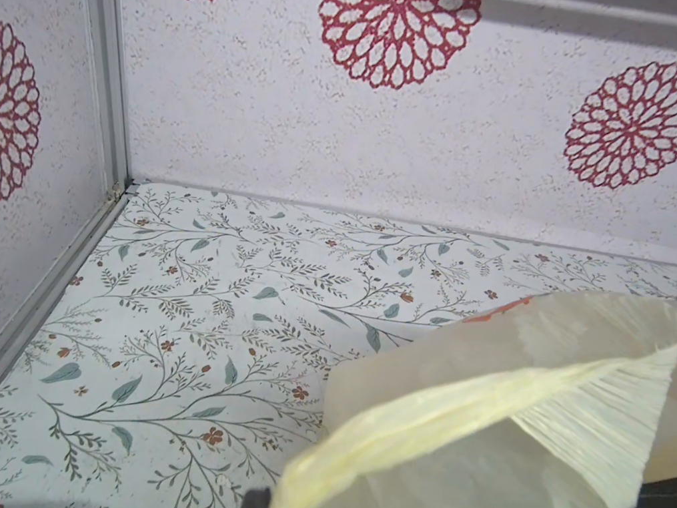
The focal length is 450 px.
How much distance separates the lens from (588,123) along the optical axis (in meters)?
0.68

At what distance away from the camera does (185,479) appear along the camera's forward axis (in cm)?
32.6

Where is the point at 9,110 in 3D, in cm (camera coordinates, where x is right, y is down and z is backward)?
(-33.0, -13.5, -40.8)

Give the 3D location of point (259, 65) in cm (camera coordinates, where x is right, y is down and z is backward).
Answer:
(-11.4, -24.3, -60.8)

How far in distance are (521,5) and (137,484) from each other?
645mm

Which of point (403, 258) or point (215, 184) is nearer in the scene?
point (403, 258)

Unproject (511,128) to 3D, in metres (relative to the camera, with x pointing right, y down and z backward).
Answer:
(0.238, -0.167, -0.676)

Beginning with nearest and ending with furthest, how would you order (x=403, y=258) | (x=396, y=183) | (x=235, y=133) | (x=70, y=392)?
1. (x=70, y=392)
2. (x=403, y=258)
3. (x=235, y=133)
4. (x=396, y=183)

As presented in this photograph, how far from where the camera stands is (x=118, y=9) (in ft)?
1.82

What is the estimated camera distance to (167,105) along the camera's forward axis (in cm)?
63.0

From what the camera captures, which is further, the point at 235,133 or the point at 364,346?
the point at 235,133

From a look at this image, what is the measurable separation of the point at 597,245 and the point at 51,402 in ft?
2.49

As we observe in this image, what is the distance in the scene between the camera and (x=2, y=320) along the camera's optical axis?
0.43 m

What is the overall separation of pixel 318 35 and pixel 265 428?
46.4 cm

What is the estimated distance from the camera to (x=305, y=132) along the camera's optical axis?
0.66 m

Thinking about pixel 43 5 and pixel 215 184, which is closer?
pixel 43 5

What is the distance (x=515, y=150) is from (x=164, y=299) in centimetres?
53.3

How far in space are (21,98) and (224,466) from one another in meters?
0.40

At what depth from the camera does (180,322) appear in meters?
0.44

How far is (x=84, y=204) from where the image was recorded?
57.2 centimetres

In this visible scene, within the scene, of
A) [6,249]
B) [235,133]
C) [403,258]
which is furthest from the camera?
[235,133]

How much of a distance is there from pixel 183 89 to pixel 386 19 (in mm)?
290

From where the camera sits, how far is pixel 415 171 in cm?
70.4
